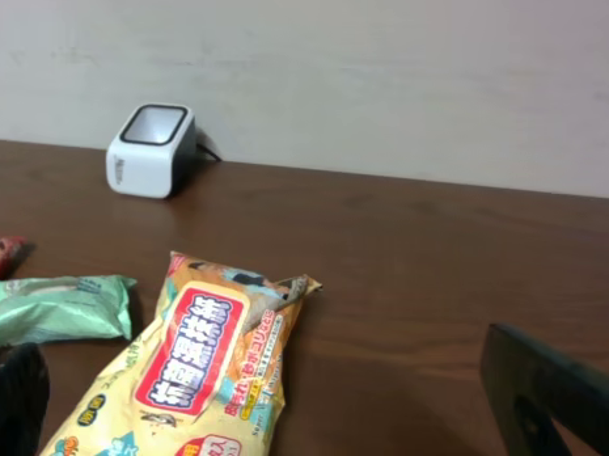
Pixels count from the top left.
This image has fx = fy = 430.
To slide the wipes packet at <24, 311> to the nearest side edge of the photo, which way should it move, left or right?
left
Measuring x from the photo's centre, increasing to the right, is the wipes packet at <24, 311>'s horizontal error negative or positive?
negative
